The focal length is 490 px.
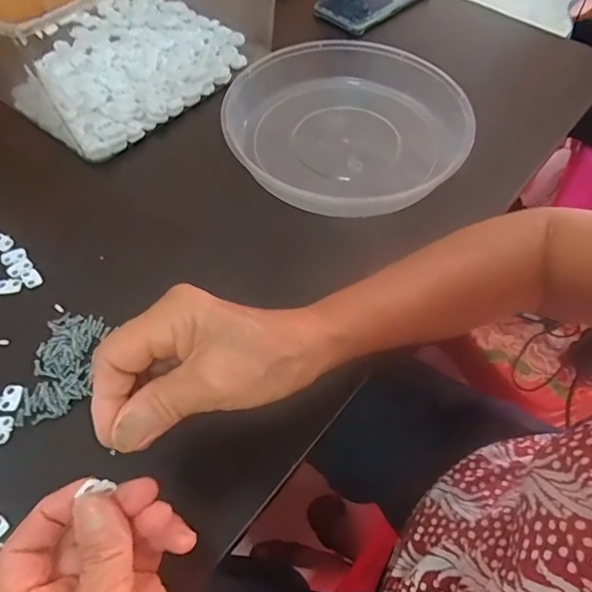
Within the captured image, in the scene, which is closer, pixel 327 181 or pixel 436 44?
pixel 327 181

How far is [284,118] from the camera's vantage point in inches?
19.78

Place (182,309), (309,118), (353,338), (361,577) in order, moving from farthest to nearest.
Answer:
1. (361,577)
2. (309,118)
3. (353,338)
4. (182,309)

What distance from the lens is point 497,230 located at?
1.073ft

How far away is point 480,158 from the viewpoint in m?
0.773

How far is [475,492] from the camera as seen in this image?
373 millimetres

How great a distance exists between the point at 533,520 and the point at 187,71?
1.712 feet

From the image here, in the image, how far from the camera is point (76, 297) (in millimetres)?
400

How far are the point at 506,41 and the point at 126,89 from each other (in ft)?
1.562

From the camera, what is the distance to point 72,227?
0.443 metres

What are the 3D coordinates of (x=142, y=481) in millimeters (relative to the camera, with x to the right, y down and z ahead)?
(-75, 91, 244)

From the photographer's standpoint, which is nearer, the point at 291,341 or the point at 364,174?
the point at 291,341

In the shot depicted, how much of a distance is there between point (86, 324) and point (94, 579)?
0.213 metres

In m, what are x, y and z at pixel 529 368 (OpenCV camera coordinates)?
(0.341, 0.106, 0.698)

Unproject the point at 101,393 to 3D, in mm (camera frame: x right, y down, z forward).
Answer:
(-92, 46, 237)

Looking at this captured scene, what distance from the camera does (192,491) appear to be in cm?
48.0

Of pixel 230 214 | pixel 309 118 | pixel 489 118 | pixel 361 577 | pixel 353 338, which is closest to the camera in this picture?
pixel 353 338

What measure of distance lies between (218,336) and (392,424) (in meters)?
0.403

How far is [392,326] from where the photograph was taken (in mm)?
286

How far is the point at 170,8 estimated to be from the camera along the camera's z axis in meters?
0.641

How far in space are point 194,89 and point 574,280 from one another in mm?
417

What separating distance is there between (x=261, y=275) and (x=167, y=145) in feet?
0.558

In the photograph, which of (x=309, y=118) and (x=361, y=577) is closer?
(x=309, y=118)
